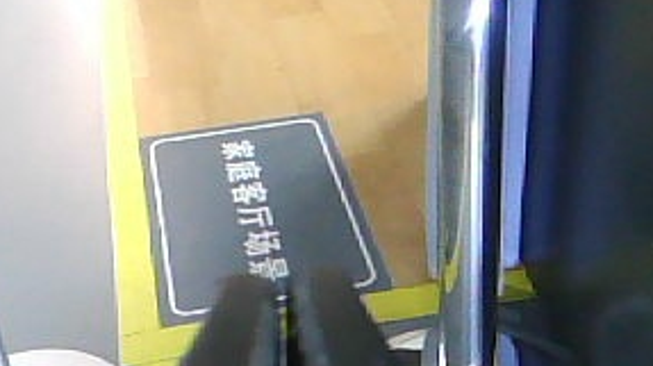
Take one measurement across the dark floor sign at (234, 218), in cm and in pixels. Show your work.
True span ≈ 30.4 cm
Opposite edges: (152, 233), (356, 198)
Apparent span = √((356 - 152)² + (233 - 198)²) = 207 px
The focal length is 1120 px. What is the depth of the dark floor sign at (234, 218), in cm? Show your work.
Distance from the camera = focal length × true span / apparent span = 1120 × 30.4 / 207 = 164.5 cm
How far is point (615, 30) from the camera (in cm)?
107.0
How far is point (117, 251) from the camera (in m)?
1.608
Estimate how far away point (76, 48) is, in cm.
214.7
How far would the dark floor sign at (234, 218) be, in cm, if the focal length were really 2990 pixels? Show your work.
Distance from the camera = focal length × true span / apparent span = 2990 × 30.4 / 207 = 439.1 cm
